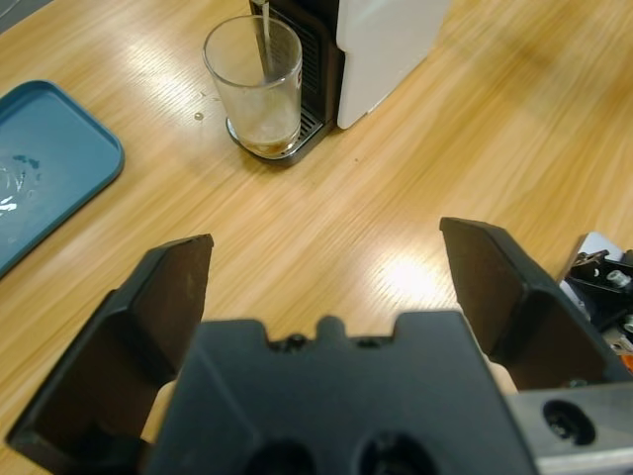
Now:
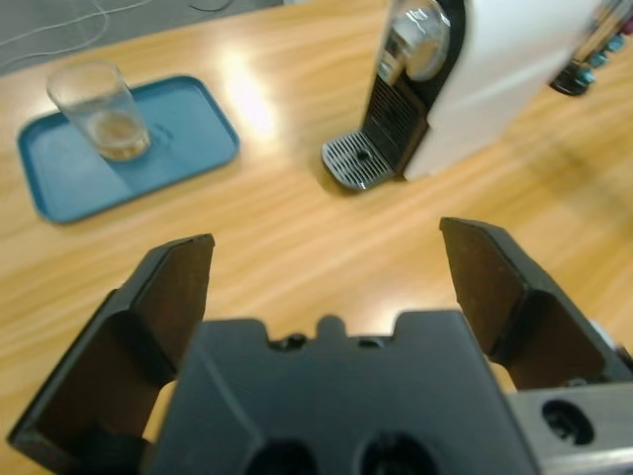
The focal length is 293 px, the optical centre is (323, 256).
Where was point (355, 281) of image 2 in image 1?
[317, 271]
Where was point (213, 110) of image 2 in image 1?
[78, 114]
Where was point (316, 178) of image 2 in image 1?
[234, 160]
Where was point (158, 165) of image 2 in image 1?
[32, 208]
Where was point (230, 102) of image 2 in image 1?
[98, 96]
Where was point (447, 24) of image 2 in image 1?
out of view
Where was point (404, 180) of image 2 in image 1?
[340, 131]
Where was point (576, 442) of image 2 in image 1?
on the gripper
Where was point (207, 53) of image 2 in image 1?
[53, 46]
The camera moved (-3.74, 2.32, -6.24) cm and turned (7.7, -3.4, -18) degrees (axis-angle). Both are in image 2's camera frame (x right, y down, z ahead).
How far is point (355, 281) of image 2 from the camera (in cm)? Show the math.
In image 1: (317, 271)
Lens distortion: small
With the camera's turn undone = (317, 271) rotated by (-7.7, 3.4, 18) degrees = (324, 310)
Shift in x = 324 - 355 = -31 px
Pixels from centre = 324 - 323 = 1 px
Depth = (focal length × move right - pixels from centre × move ahead) / shift = (293 × (-3.74) - 1 × (-6.24)) / (-31) = (-1095.82 - (-6.24)) / (-31) = -1089.58 / (-31) = 35.1 cm
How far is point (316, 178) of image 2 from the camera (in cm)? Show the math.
In image 1: (234, 160)
Lens distortion: small
With the camera's turn undone = (234, 160) rotated by (-7.7, 3.4, 18) degrees = (282, 184)
Shift in x = 282 - 316 = -34 px
Pixels from centre = 282 - 323 = -41 px
Depth = (focal length × move right - pixels from centre × move ahead) / shift = (293 × (-3.74) - (-41) × (-6.24)) / (-34) = (-1095.82 - 255.84) / (-34) = -1351.66 / (-34) = 39.8 cm
